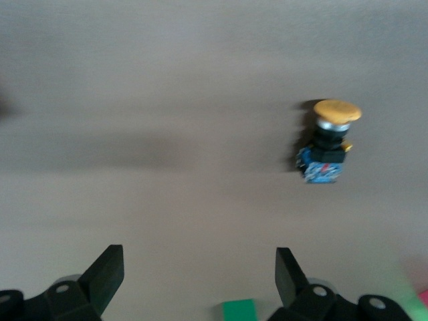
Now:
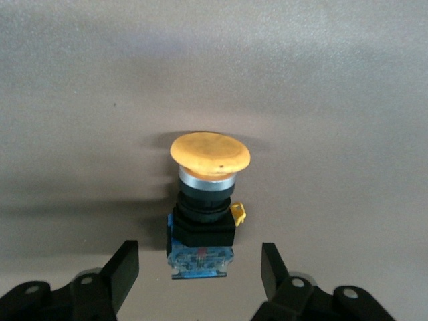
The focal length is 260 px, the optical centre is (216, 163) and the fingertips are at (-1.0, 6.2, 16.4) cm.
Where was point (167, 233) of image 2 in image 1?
[300, 159]
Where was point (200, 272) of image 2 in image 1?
[322, 179]
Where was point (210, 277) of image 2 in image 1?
[327, 182]
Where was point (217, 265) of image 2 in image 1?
[332, 175]
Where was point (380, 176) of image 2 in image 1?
out of view
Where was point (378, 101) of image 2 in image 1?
out of view
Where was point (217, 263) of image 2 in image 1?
[332, 174]
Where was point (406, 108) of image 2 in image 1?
out of view
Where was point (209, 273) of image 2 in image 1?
[327, 180]
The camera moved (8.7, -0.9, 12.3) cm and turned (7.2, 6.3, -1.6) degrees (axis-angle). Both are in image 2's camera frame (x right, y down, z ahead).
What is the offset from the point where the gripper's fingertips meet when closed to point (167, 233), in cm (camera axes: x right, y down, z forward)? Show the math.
Match in image 1: (300, 159)
Lens distortion: small
Corrected for the turn = (300, 159) rotated by (-7.2, -6.3, 1.6) degrees = (269, 193)
Parallax in x = 269 − 167 = 102 px
Pixels from centre = 269 − 216 = 53 px
Depth = (focal length × move right − pixels from centre × move ahead) / parallax = (260 × 8.7 − 53 × 12.3) / 102 = (2262 − 651.9) / 102 = 1610.1 / 102 = 15.8 cm
Right of the camera = (x − centre x) × depth / focal length = (167 − 216) × 15.8 / 260 = -3.0 cm
Down from the camera = (y − centre y) × depth / focal length = (233 − 163) × 15.8 / 260 = 4.3 cm
From the fingertips = (right, down, depth) − fingertips = (-3.0, 4.3, 15.8) − (-1.0, 6.2, 16.4) = (-2.0, -1.9, -0.6) cm
Between the fingers? no
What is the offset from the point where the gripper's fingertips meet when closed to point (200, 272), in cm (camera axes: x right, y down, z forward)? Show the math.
Match in image 1: (322, 179)
Lens distortion: small
Corrected for the turn = (322, 179) rotated by (-7.2, -6.3, 1.6) degrees = (290, 214)
Parallax in x = 290 − 200 = 90 px
Pixels from centre = 290 − 216 = 74 px
Depth = (focal length × move right − pixels from centre × move ahead) / parallax = (260 × 8.7 − 74 × 12.3) / 90 = (2262 − 910.2) / 90 = 1351.8 / 90 = 15.0 cm
Right of the camera = (x − centre x) × depth / focal length = (200 − 216) × 15.0 / 260 = -0.9 cm
Down from the camera = (y − centre y) × depth / focal length = (272 − 163) × 15.0 / 260 = 6.3 cm
From the fingertips = (right, down, depth) − fingertips = (-0.9, 6.3, 15.0) − (-1.0, 6.2, 16.4) = (0.1, 0.1, -1.4) cm
Between the fingers? yes
